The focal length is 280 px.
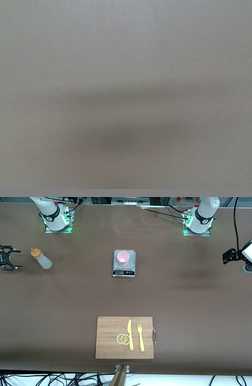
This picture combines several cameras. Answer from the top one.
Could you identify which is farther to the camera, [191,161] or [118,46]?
[191,161]

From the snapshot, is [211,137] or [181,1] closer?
[181,1]

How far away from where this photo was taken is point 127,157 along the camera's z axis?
0.578 meters

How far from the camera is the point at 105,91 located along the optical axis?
1.790 ft

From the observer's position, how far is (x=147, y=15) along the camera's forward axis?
51.0 cm

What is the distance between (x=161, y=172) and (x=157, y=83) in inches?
7.45

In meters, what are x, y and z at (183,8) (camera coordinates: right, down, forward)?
(0.104, -0.155, 0.506)

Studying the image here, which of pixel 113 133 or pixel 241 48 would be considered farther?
pixel 113 133

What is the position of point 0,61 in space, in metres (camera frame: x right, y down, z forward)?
(-0.243, -0.064, 0.537)

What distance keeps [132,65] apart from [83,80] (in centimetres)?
9.9

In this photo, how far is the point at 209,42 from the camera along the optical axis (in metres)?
0.518

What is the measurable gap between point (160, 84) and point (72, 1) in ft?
0.732

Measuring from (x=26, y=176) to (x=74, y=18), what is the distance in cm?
34.8

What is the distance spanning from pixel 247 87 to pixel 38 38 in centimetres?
40.7

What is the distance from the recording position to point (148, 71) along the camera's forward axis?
534 mm

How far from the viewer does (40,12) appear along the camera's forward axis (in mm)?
514

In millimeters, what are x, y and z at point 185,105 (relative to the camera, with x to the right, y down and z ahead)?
(115, 22, 548)

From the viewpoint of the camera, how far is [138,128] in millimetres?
562

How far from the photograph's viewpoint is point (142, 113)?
1.818 ft

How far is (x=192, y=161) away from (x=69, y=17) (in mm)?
373

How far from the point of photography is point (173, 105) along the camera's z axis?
0.549 meters
